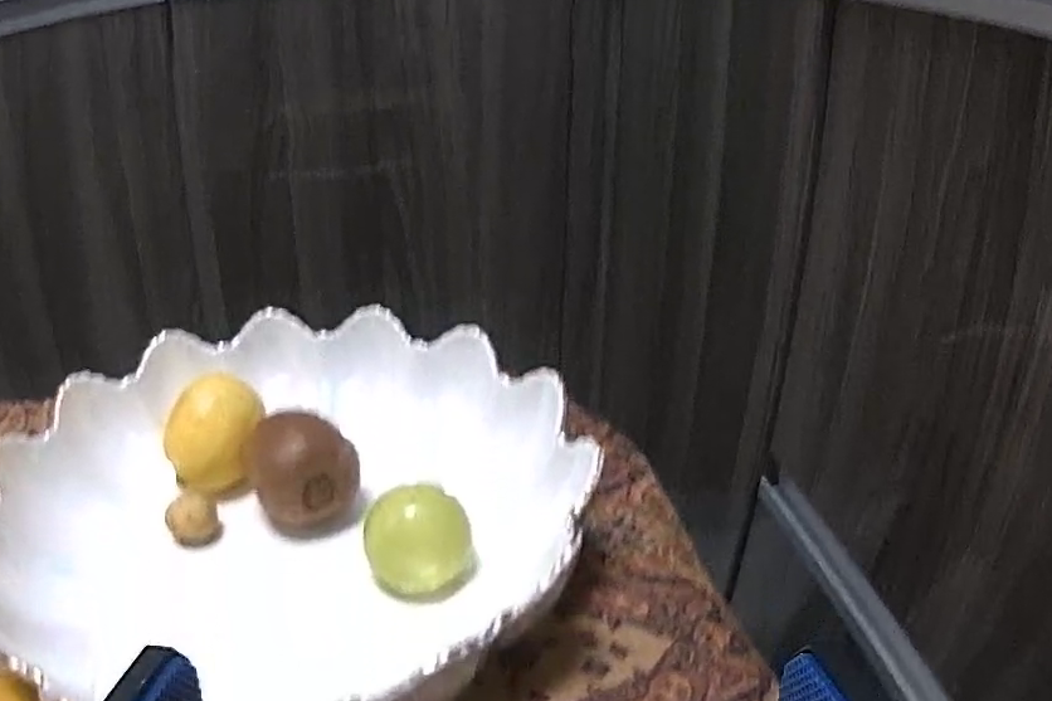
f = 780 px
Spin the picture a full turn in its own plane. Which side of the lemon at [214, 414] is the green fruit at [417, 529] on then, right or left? Right
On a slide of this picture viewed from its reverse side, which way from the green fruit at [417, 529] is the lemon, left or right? Right
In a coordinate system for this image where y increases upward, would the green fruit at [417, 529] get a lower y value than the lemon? Yes
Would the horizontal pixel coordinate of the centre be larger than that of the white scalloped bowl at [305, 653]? Yes
